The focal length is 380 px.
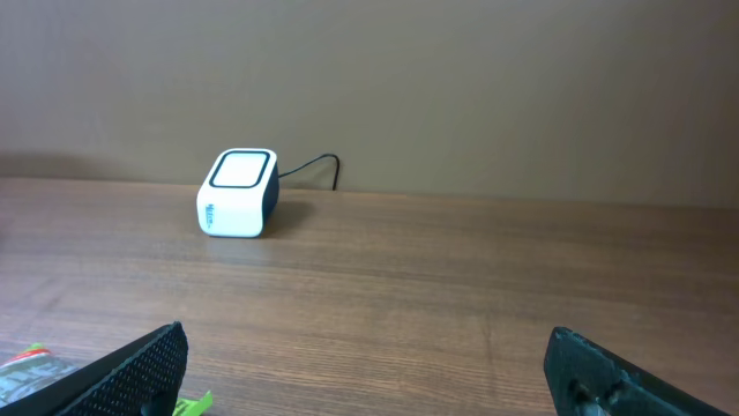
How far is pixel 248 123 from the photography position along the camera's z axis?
0.617 meters

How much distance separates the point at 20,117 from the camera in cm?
66.6

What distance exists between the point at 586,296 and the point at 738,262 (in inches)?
8.66

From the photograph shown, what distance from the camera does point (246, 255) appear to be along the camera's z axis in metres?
0.462

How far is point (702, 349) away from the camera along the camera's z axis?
0.324m

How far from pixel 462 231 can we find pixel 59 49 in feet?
2.287

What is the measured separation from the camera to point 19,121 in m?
0.671

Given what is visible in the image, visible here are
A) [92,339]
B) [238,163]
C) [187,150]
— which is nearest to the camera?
[92,339]

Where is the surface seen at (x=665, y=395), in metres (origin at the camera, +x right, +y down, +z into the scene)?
(0.049, 0.031, 0.061)

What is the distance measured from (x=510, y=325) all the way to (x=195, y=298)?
0.318 metres

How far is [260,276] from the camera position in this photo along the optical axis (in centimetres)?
42.3

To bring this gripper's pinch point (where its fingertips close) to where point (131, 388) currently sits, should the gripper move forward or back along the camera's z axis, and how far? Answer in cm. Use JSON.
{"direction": "back", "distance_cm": 2.2}

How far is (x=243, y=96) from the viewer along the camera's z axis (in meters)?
0.598

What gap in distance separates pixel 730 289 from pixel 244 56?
2.230 feet

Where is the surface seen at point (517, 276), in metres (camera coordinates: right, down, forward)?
(0.171, 0.079, 0.420)

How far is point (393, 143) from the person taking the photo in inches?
23.69

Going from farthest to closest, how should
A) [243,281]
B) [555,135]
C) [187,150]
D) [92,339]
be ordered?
[187,150] > [555,135] > [243,281] > [92,339]

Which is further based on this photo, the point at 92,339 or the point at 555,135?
the point at 555,135

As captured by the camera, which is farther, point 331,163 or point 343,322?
point 331,163

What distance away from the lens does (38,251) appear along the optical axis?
0.476 m

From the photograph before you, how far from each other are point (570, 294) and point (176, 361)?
15.90 inches

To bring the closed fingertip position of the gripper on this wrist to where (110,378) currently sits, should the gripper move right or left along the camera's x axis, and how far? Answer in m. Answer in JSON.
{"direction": "left", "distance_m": 0.046}

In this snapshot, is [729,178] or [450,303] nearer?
[450,303]

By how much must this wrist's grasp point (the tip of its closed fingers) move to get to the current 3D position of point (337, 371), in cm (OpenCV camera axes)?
(-2.3, 10.0, 21.1)

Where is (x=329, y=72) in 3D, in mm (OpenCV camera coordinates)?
(-55, -203, 564)

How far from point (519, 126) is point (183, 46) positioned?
529 mm

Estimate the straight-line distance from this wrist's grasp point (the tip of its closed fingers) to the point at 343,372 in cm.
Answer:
23.4
